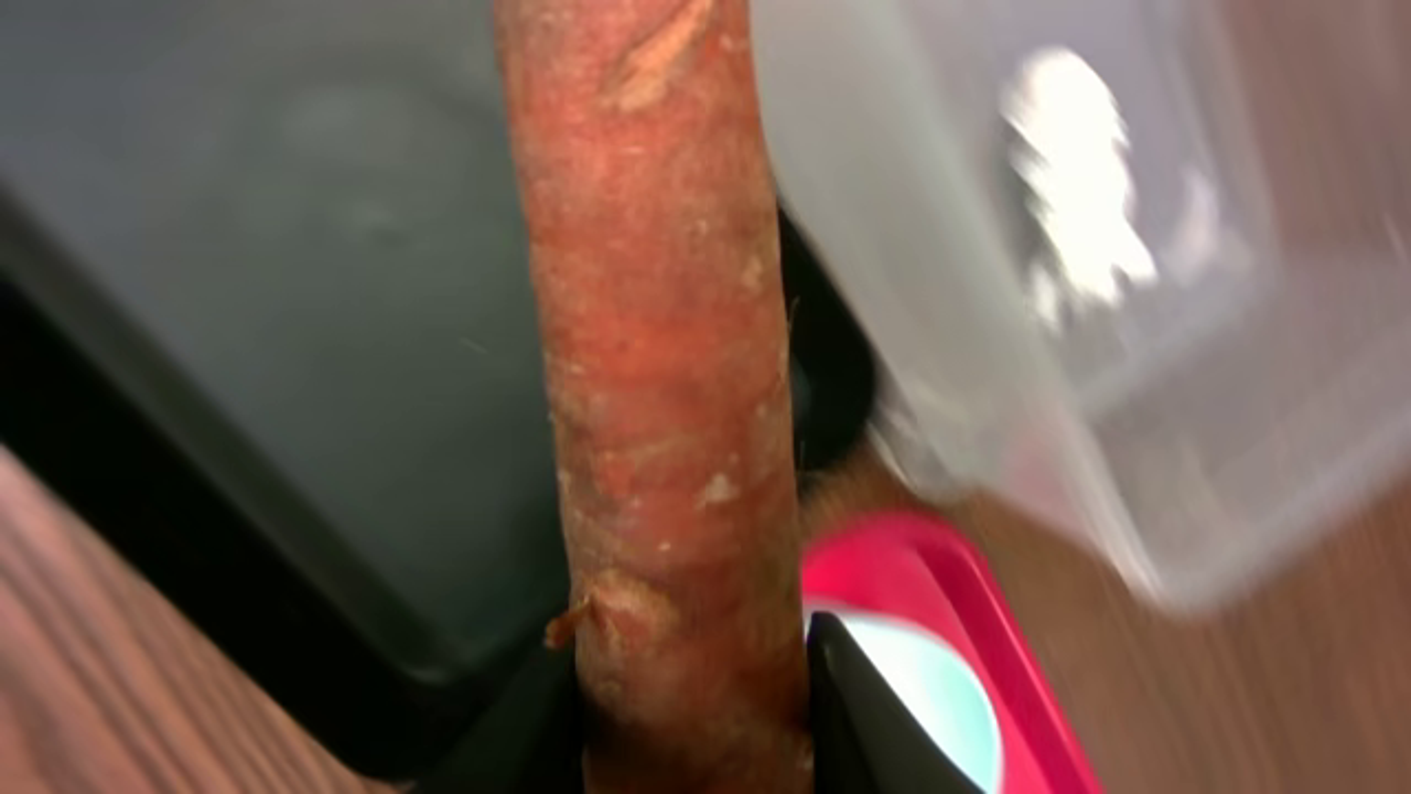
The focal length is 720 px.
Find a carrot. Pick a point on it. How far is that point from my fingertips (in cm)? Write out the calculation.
Where the fingertips would meet: at (698, 653), depth ≈ 9.5 cm
Carrot: at (629, 69), depth ≈ 6.6 cm
Ahead = object depth − fingertip depth = 6.6 − 9.5 = -2.9 cm
Right of the fingertips ≈ -0.6 cm
Down from the fingertips ≈ -6.4 cm
Distance = √(ahead² + right² + down²) = √((-2.9)² + (-0.6)² + (-6.4)²) = 7.1 cm
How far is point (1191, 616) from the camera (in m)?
0.32
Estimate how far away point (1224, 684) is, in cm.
33.4
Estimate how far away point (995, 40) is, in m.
0.26
